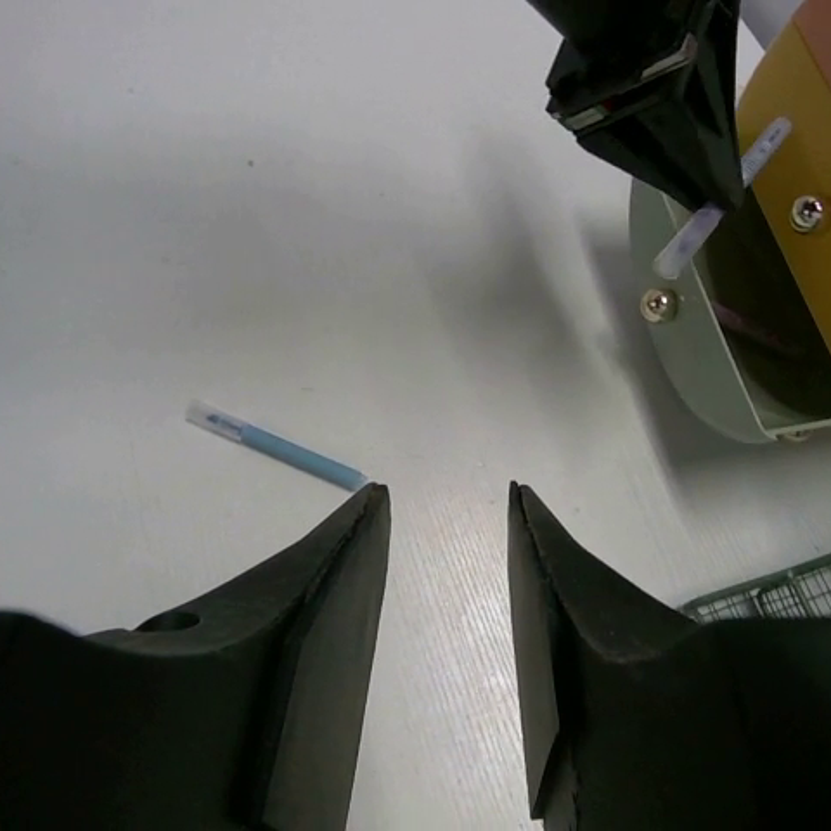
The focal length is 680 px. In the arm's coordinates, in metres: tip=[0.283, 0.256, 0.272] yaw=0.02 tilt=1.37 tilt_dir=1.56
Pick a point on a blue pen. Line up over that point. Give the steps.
Blue pen: at (205, 416)
Where the gripper would land: (404, 667)
Error right in the picture ~ -0.131 m
Error up in the picture ~ 0.145 m
Picture right, in the arm's axes = (cos(yaw), sin(yaw)) = (cos(0.02), sin(0.02)) = (1.000, 0.020)
Picture up, in the arm's axes = (-sin(yaw), cos(yaw)) = (-0.020, 1.000)
Move = error right * picture right + error up * picture up = -0.131 * (1.000, 0.020) + 0.145 * (-0.020, 1.000) = (-0.134, 0.142) m
New position = tip + move = (0.283, 0.256) + (-0.134, 0.142) = (0.149, 0.398) m
Distance to move = sqrt((-0.134)**2 + 0.142**2) = 0.195 m
Lined up before the move (within 0.02 m)? 0.195 >= 0.02, so no
